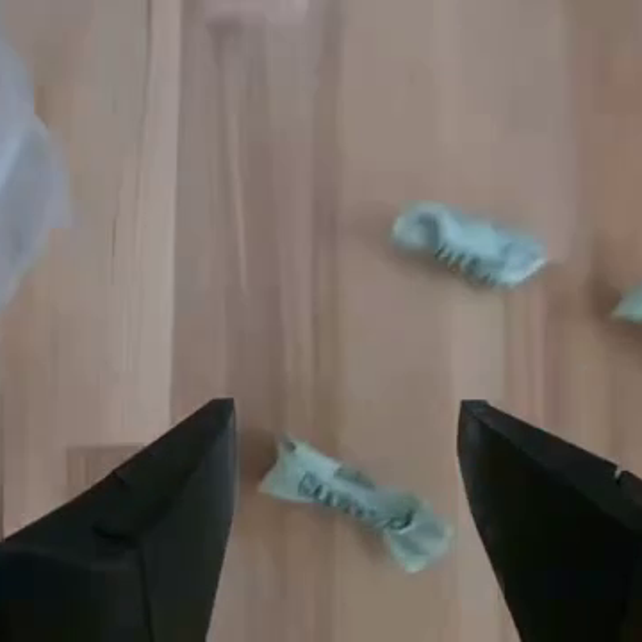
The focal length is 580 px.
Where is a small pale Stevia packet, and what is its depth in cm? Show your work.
Location: (309, 478)
Opposite edges: (278, 460), (443, 552)
Size in pixels = sqrt((443 - 278)**2 + (552 - 460)**2) = 189 px
Physical size ~ 5.6 cm
Depth = focal length * physical size / size in pixels = 580 * 5.6 / 189 = 17.2 cm
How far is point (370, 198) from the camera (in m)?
0.19
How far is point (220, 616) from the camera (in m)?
0.17
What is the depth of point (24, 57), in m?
0.20
